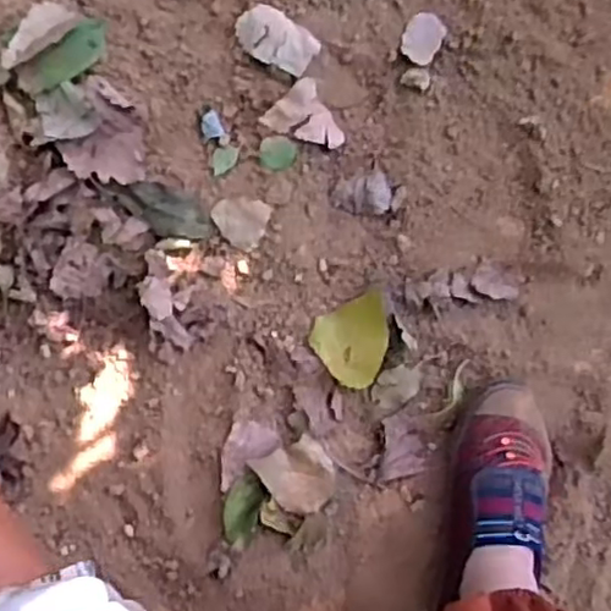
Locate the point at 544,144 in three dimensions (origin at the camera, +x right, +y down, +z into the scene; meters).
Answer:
(0.215, -0.144, 0.702)

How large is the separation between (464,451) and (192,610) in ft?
0.884

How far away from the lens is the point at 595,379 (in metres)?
0.677

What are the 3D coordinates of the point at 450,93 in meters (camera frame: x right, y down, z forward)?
(0.130, -0.189, 0.705)

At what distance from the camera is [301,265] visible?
2.264ft

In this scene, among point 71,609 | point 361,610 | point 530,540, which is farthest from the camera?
point 361,610

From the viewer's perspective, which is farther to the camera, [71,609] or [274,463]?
[274,463]

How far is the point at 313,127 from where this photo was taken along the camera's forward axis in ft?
2.278

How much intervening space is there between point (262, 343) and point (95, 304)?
0.470 ft

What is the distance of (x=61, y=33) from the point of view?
2.167ft

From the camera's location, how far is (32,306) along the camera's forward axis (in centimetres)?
68.3

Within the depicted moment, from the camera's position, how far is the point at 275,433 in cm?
67.8

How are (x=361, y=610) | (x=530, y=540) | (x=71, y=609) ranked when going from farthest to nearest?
(x=361, y=610) > (x=530, y=540) > (x=71, y=609)

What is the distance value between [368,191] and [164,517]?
0.331 m

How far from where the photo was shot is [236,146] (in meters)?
0.698

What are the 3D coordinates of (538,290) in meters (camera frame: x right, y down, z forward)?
(0.208, -0.013, 0.690)

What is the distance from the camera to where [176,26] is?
2.292ft

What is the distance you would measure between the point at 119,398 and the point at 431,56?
40.7cm

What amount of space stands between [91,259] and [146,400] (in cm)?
12.7

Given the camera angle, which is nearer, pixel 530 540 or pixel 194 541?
pixel 530 540

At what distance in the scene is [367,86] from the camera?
2.324ft

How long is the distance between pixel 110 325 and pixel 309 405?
18.2cm
